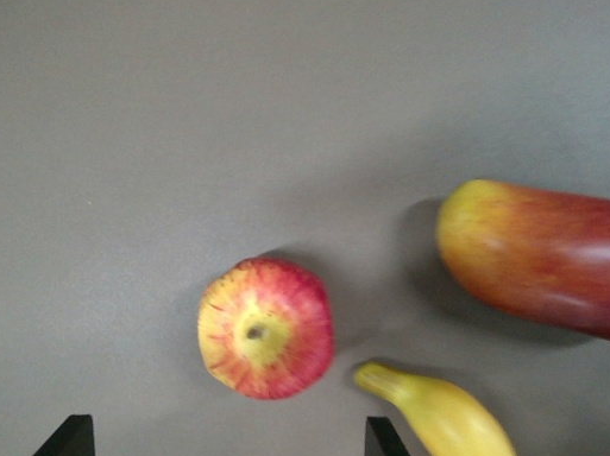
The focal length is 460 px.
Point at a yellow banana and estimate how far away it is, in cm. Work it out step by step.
Position in the image: (470, 447)
Endpoints: (427, 449), (476, 400)
Size in pixels = √((476 − 427)² + (449 − 400)²) = 69 px
True size ≈ 3.6 cm
Depth = focal length × true size / size in pixels = 460 × 3.6 / 69 = 24.0 cm
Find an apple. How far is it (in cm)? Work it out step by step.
Position in the image: (266, 330)
Endpoints: (265, 257), (265, 398)
Size in pixels = 398 − 257 = 141 px
True size ≈ 6.7 cm
Depth = focal length × true size / size in pixels = 460 × 6.7 / 141 = 21.9 cm
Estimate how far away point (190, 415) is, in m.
0.285
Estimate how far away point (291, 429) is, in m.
0.277
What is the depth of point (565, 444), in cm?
25.6
